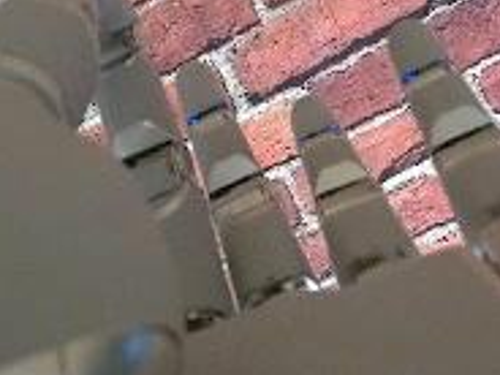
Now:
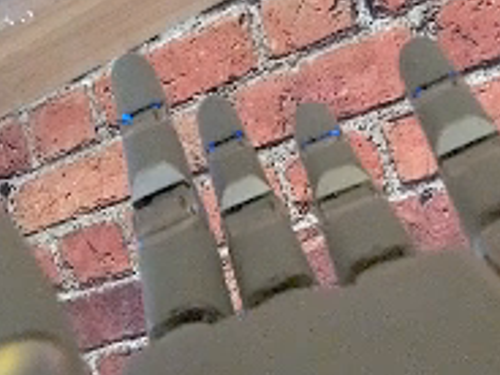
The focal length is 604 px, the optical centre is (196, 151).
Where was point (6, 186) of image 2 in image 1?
out of view
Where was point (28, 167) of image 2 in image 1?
out of view
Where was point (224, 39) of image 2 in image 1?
out of view
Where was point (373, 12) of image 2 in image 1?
out of view
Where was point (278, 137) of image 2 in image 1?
out of view
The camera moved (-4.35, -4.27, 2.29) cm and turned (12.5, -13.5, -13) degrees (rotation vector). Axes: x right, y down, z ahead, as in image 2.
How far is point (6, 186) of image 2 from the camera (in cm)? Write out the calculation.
Match in image 1: out of view, so can't triangulate
Depth ≈ 72.3 cm
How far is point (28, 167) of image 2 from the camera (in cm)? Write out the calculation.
Match in image 1: out of view, so can't triangulate
Depth ≈ 70.8 cm
